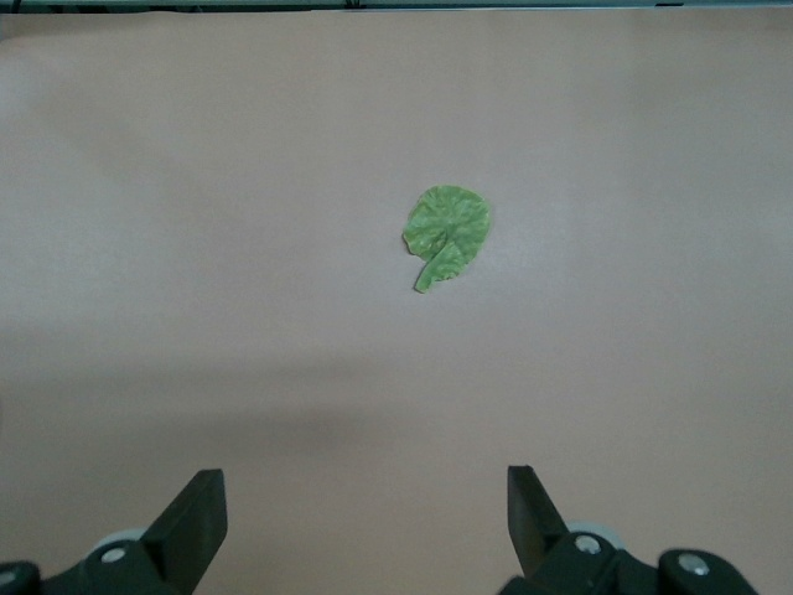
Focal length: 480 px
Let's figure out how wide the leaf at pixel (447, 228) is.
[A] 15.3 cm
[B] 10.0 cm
B
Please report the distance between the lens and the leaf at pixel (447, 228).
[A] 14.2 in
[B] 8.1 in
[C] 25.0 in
C
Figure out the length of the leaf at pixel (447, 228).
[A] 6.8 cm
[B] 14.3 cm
B
